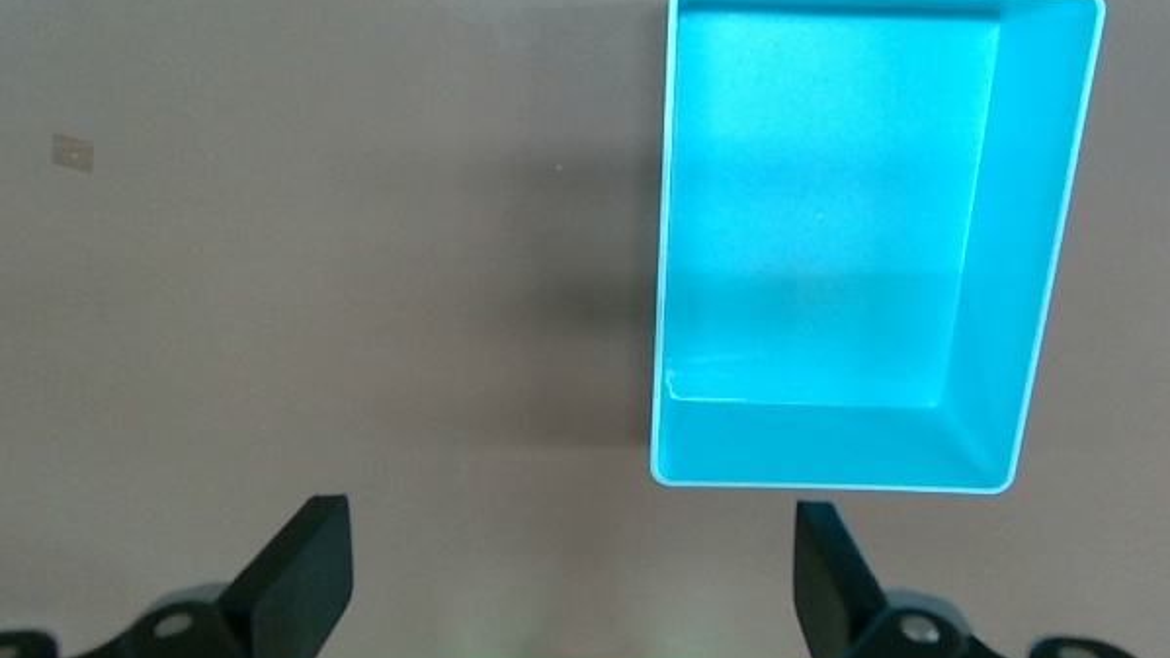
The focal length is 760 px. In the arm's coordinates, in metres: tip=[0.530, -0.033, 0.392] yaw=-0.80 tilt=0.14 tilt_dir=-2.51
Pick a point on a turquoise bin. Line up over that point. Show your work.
Turquoise bin: pixel (1024, 221)
Going straight down, the gripper lands at: (619, 192)
Offset right in the picture ≈ 0.261 m
Offset up in the picture ≈ -0.008 m
Picture right, in the arm's axes = (cos(yaw), sin(yaw)) = (cos(-0.80), sin(-0.80)) = (0.697, -0.717)
Picture up, in the arm's axes = (-sin(yaw), cos(yaw)) = (0.717, 0.697)
Move = offset right * picture right + offset up * picture up = 0.261 * (0.697, -0.717) + (-0.008) * (0.717, 0.697) = (0.176, -0.193) m
Goal = tip + move = (0.530, -0.033) + (0.176, -0.193) = (0.706, -0.226) m
Length of the move = sqrt(0.176^2 + (-0.193)^2) = 0.261 m
Lined up to begin with (within 0.02 m)? 0.261 >= 0.02, so no
